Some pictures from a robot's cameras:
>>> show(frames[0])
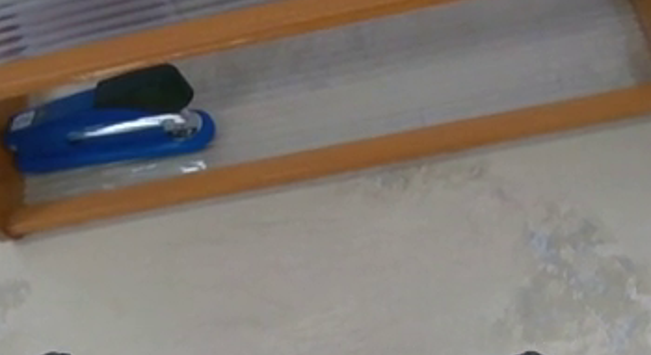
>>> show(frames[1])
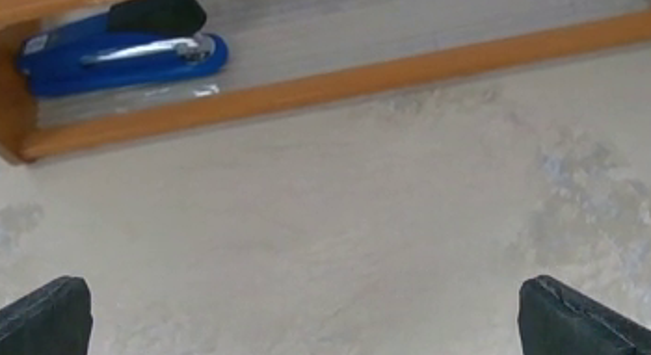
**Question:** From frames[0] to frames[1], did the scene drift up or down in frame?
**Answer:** Up.

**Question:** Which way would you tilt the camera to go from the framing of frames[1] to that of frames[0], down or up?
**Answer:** Up.

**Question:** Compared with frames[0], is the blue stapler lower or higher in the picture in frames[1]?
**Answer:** Higher.

